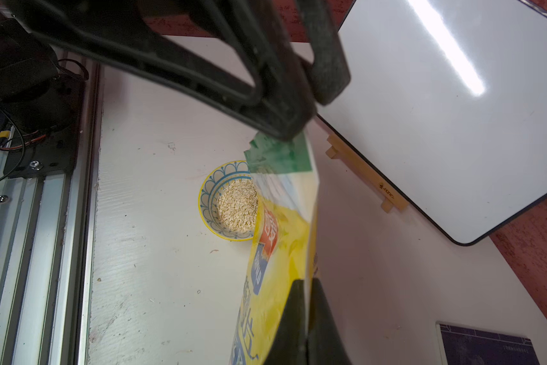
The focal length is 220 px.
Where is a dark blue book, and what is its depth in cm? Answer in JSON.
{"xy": [468, 346], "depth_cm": 34.6}
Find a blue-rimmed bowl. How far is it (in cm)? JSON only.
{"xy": [233, 170], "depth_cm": 35.6}
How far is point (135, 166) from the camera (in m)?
0.36
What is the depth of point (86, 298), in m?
0.27
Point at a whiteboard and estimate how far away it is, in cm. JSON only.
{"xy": [475, 106], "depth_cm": 33.3}
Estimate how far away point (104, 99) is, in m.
0.41
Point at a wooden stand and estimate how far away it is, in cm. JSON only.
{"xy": [340, 151], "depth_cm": 43.3}
